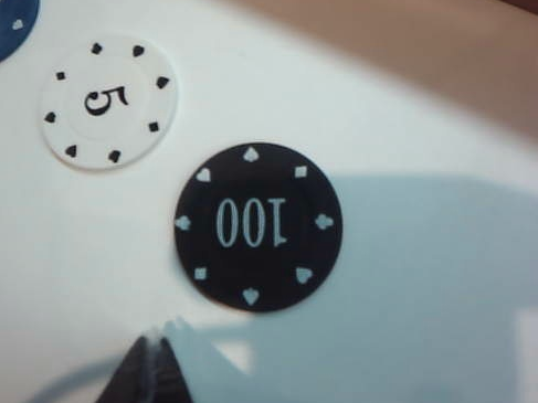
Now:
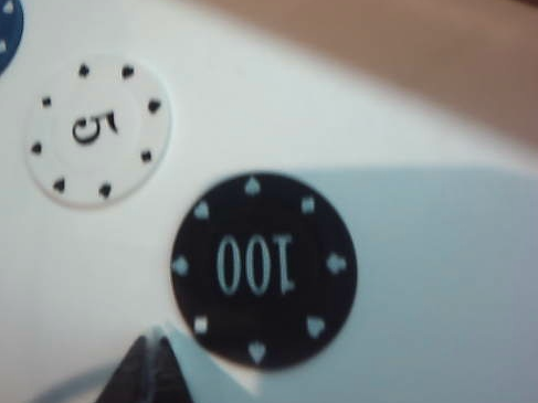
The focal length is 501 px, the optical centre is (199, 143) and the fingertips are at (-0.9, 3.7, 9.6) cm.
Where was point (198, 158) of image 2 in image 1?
[201, 129]
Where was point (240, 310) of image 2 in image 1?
[236, 261]
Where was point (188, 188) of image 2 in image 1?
[191, 156]
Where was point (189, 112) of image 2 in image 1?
[195, 89]
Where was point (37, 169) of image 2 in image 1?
[50, 136]
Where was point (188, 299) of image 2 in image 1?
[189, 252]
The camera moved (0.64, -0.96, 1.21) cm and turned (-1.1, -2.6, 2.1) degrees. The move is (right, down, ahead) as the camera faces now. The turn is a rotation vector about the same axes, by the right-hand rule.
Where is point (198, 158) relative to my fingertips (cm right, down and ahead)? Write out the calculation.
Match in image 1: (201, 129)
Lens distortion: small
With the camera's turn undone = (201, 129) rotated by (1.1, 2.6, -2.1) degrees = (223, 119)
Shift in y = 119 - 158 = -39 px
Pixels from centre = 119 - 143 = -24 px
Depth = (focal length * move down - pixels from centre * move ahead) / shift = (501 * (-0.96) - (-24) * 1.21) / (-39) = (-480.96 - (-29.04)) / (-39) = -451.92 / (-39) = 11.6 cm
Right of the camera = (x - centre x) * depth / focal length = (198 - 199) * 11.6 / 501 = 0.0 cm
Down from the camera = (y - centre y) * depth / focal length = (158 - 143) * 11.6 / 501 = 0.3 cm
Offset = (right, down, depth) - fingertips = (0.0, 0.3, 11.6) - (-0.9, 3.7, 9.6) = (0.9, -3.4, 2.0) cm
Between the fingers? no
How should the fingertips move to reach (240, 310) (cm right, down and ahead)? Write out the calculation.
Match in image 1: (236, 261)
Lens distortion: small
With the camera's turn undone = (236, 261) rotated by (1.1, 2.6, -2.1) degrees = (263, 250)
Shift in y = 250 - 310 = -60 px
Pixels from centre = 250 - 143 = 107 px
Depth = (focal length * move down - pixels from centre * move ahead) / shift = (501 * (-0.96) - 107 * 1.21) / (-60) = (-480.96 - 129.47) / (-60) = -610.43 / (-60) = 10.2 cm
Right of the camera = (x - centre x) * depth / focal length = (240 - 199) * 10.2 / 501 = 0.8 cm
Down from the camera = (y - centre y) * depth / focal length = (310 - 143) * 10.2 / 501 = 3.4 cm
Offset = (right, down, depth) - fingertips = (0.8, 3.4, 10.2) - (-0.9, 3.7, 9.6) = (1.7, -0.3, 0.6) cm
Between the fingers? maybe
